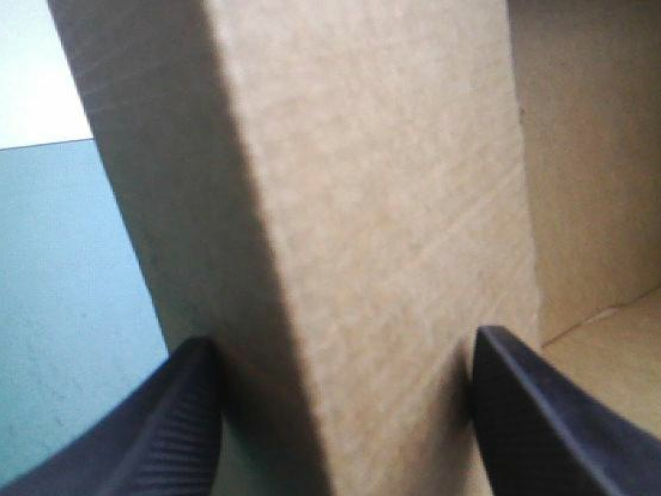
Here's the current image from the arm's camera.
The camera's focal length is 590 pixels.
the spot at column 198, row 437 depth (from camera): 10 centimeters
distance from the spot at column 383, row 129 to the spot at column 438, row 265: 3 centimeters
real distance the spot at column 487, row 391 to the spot at column 198, row 437: 5 centimeters
estimated 3D distance, the spot at column 2, row 334 to the spot at column 211, row 255: 40 centimeters
